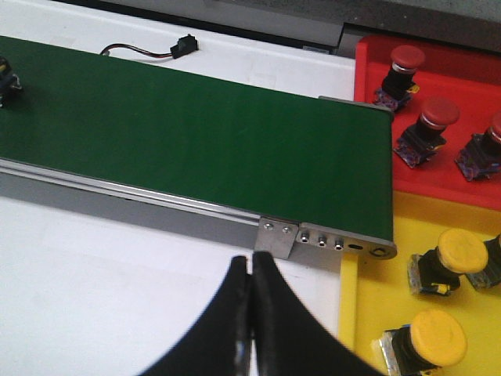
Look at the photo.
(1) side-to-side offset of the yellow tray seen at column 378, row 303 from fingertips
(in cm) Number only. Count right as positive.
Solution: 11.5
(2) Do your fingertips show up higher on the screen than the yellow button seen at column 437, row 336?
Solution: yes
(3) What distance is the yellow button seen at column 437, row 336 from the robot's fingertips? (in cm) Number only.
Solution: 20.4
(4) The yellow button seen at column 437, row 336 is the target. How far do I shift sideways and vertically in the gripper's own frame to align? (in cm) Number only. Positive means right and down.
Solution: 12.5, 12.0
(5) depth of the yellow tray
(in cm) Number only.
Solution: 34.9
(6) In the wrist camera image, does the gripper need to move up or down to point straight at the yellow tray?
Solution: down
